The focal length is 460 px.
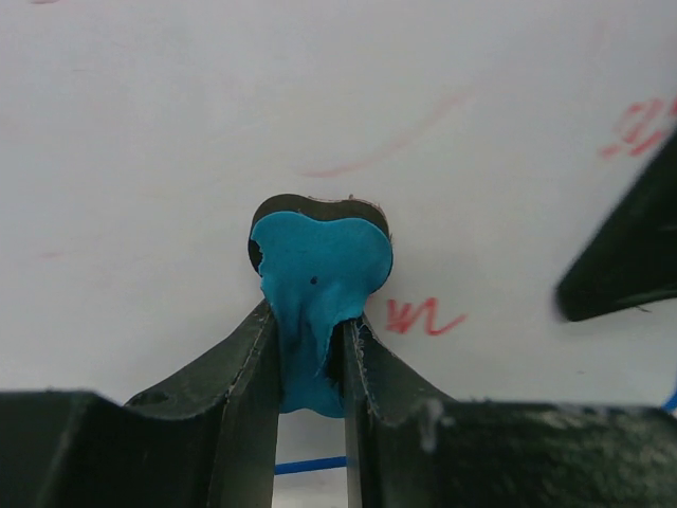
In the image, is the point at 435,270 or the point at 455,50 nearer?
the point at 455,50

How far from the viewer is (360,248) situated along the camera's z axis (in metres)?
0.118

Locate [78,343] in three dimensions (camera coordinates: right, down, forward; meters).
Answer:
(-0.097, 0.033, 0.167)

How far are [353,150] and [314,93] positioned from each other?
2.0 cm

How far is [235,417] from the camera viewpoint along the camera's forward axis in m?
0.073

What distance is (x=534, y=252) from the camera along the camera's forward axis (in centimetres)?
15.1

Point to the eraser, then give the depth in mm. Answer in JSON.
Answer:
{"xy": [321, 265], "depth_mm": 118}

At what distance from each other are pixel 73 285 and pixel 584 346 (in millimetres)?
185

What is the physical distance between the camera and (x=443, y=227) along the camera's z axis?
14.7 cm

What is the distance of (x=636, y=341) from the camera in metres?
0.167

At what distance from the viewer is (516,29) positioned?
12.0 cm

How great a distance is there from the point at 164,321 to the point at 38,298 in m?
0.045

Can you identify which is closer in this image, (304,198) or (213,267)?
(304,198)

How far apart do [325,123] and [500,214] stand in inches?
2.43

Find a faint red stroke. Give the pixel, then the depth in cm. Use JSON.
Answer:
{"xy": [390, 143], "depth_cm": 13.5}

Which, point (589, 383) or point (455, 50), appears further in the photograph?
point (589, 383)

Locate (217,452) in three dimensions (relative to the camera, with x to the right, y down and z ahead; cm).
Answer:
(-1.8, 2.9, 6.6)

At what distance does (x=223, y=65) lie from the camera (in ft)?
0.408

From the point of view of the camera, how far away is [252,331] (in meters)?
0.110
